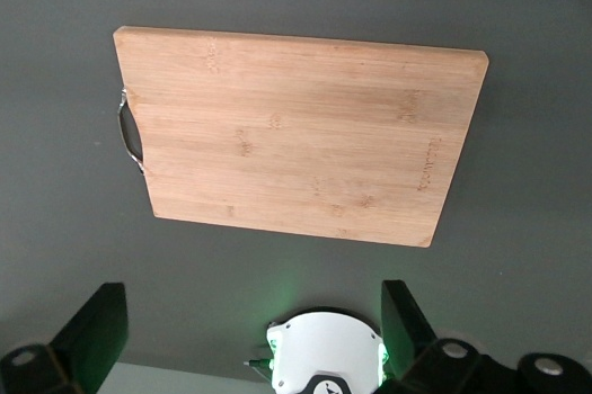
(1) Teleop question: on the wrist feed, do I drive up or down to aim at the cutting board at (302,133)?
Solution: up
(2) What is the depth gap between the gripper fingertips and the cutting board, along the approach direction only (meters)? Roughly is fine. Digits only.
Solution: 0.27
(3) Should the end effector go left or right so it's aligned with the cutting board?
Solution: right
